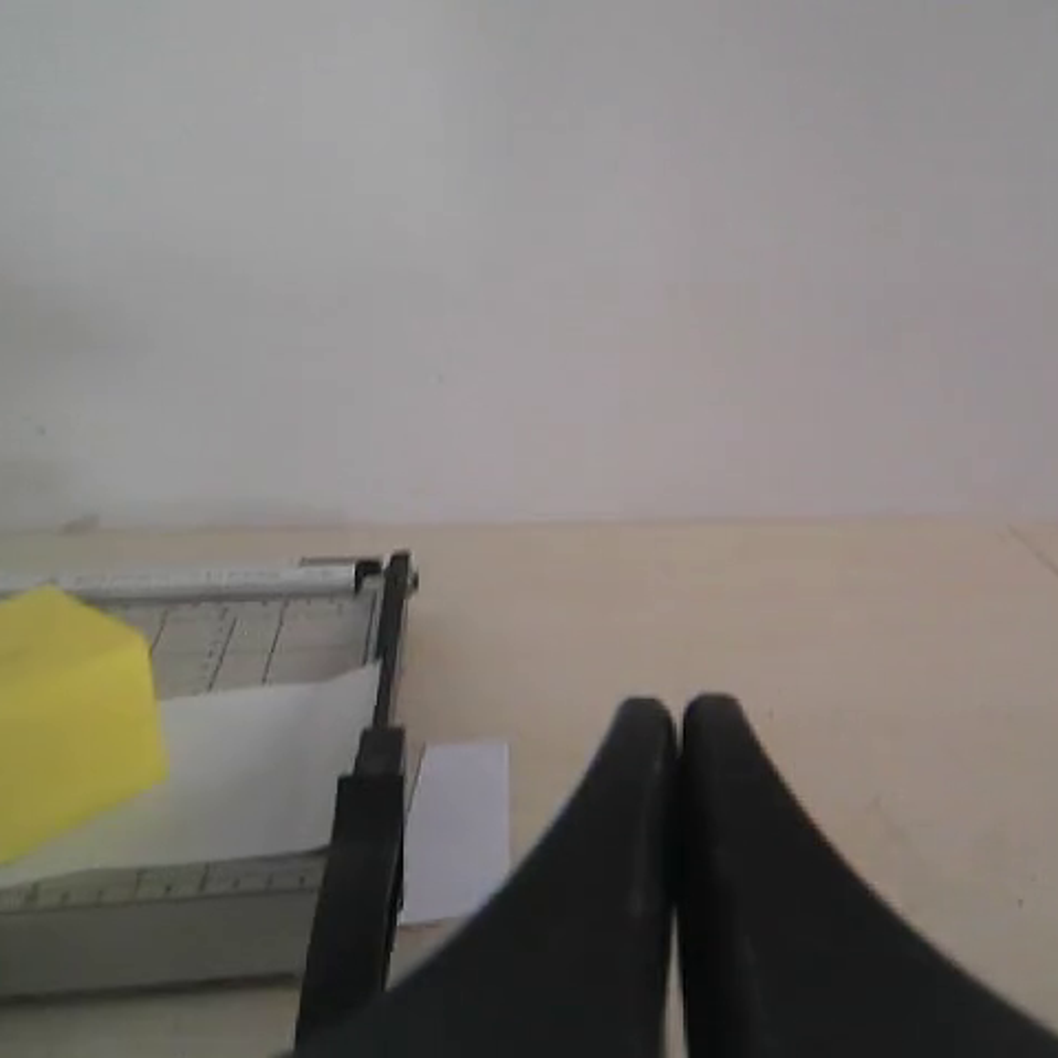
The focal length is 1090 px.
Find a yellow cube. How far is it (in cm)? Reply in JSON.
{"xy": [76, 743], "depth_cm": 36.3}
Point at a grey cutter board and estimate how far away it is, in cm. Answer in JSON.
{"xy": [245, 627], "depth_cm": 49.5}
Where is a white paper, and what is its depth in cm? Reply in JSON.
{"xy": [261, 754], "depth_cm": 41.1}
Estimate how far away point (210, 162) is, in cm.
58.5
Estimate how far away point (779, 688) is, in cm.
54.0
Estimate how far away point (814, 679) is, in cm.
55.0
